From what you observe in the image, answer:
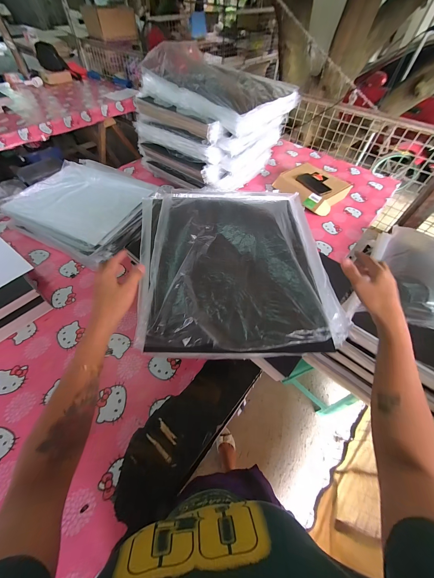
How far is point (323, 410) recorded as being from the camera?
1339 millimetres

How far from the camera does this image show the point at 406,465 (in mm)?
306

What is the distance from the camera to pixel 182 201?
669mm

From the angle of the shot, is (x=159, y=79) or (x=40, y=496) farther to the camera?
(x=159, y=79)

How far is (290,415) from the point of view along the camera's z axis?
4.443 feet

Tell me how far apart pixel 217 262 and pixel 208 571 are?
486 millimetres

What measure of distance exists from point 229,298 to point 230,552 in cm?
37.0

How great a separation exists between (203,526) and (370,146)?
1.798m

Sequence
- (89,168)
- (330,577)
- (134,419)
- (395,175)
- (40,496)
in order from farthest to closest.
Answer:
(395,175), (89,168), (134,419), (40,496), (330,577)

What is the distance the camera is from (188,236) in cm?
59.1

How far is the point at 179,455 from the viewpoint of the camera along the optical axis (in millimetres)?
499

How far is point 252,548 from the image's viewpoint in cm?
21.6

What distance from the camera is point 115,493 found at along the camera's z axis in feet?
1.510

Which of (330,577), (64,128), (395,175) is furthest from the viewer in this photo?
(64,128)

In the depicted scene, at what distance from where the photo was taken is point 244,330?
454 mm

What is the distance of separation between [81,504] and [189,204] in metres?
0.758

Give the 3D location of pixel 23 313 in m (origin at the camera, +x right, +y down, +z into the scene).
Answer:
(-0.592, 0.076, 0.663)

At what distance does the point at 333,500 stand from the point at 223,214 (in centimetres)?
131.0

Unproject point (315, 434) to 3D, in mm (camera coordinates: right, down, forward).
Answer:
(599, 880, 1309)

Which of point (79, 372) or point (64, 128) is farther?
point (64, 128)

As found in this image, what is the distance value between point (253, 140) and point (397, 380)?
0.956 m

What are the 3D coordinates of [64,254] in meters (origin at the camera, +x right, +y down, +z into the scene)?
(-0.602, -0.136, 0.852)

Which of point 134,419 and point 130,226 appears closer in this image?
point 134,419
